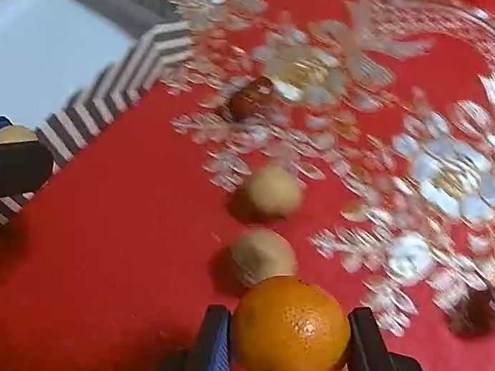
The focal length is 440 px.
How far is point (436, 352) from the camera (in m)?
0.18
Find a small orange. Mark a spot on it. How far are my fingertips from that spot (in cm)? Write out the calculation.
Where the fingertips would meet: pixel (287, 324), depth ~ 12.9 cm
Small orange: pixel (290, 329), depth ~ 10.2 cm
Forward = object depth - fingertip depth = 10.2 - 12.9 = -2.7 cm
Right of the fingertips ~ 0.0 cm
Down from the fingertips ~ -0.7 cm
Total distance = sqrt(forward**2 + right**2 + down**2) = sqrt((-2.7)**2 + 0.0**2 + (-0.7)**2) = 2.8 cm
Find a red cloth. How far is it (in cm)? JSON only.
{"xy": [106, 271], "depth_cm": 20.6}
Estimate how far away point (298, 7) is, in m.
0.29
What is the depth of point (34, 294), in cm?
20.2
